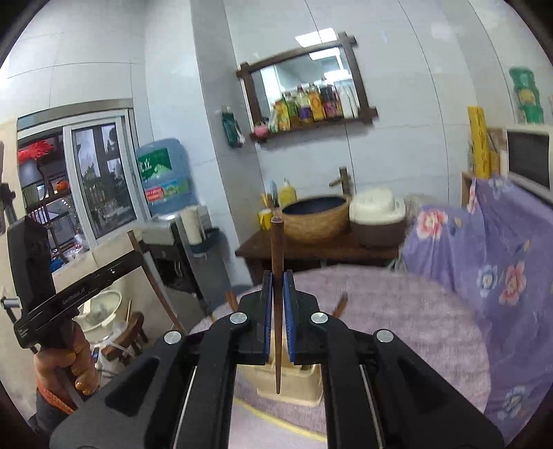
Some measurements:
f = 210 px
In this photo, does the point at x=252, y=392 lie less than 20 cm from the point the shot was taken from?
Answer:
No.
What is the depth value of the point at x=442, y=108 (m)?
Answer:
0.779 m.
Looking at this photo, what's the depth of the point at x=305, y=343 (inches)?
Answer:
2.6 in.
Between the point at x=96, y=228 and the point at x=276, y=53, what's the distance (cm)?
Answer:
149.1 cm.
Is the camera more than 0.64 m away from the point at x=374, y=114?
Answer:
Yes.
